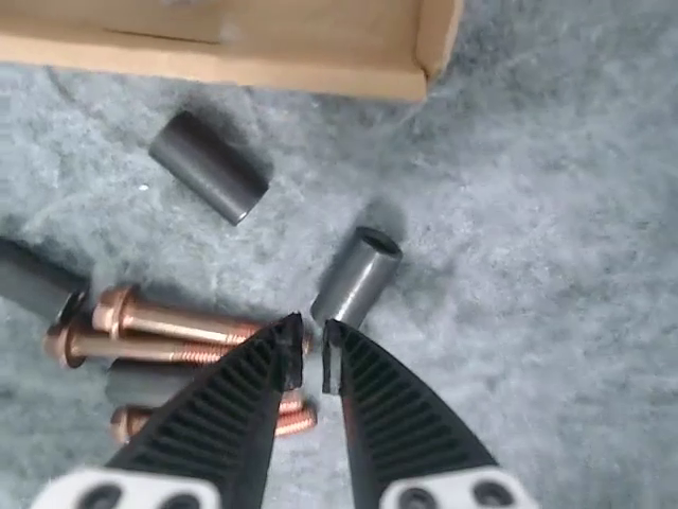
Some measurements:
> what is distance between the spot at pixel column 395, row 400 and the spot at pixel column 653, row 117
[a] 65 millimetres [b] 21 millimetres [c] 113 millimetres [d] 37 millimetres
[c]
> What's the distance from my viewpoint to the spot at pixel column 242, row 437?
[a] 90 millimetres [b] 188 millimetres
[a]
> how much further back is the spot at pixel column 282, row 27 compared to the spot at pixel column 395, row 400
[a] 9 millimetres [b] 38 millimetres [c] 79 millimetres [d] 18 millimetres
[b]
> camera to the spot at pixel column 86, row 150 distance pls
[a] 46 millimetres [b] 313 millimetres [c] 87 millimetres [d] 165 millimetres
[d]
